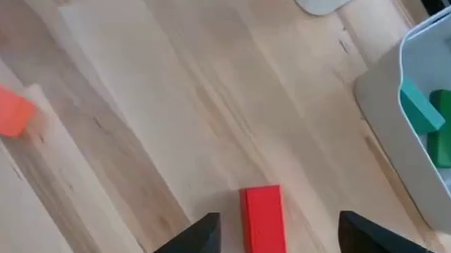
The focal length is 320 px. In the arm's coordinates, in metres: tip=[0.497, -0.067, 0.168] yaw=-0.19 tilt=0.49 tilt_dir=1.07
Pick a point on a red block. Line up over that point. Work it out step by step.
Red block: at (263, 221)
Where the gripper would land: (234, 212)
Gap right in the image ≈ 0.020 m
Gap up in the image ≈ -0.007 m
Image right, in the arm's axes = (cos(yaw), sin(yaw)) = (cos(-0.19), sin(-0.19)) = (0.982, -0.189)
Image up, in the arm's axes = (-sin(yaw), cos(yaw)) = (0.189, 0.982)
Move = gap right · image right + gap up · image up = 0.020 · (0.982, -0.189) + (-0.007) · (0.189, 0.982) = (0.018, -0.011) m
Goal = tip + move = (0.497, -0.067) + (0.018, -0.011) = (0.515, -0.078) m
Distance to move = √(0.018² + (-0.011)²) = 0.021 m
Lined up to begin with (within 0.02 m)? 0.021 ≥ 0.02, so no
